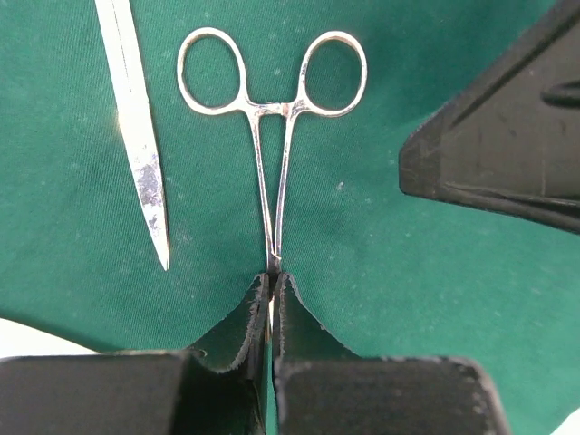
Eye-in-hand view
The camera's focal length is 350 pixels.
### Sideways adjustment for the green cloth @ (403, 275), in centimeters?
5.7 cm to the right, roughly.

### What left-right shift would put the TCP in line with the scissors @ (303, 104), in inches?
Probably 0.4 in to the right.

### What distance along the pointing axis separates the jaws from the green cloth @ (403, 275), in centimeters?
0.7 cm in the pointing direction.

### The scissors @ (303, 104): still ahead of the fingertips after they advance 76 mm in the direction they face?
no

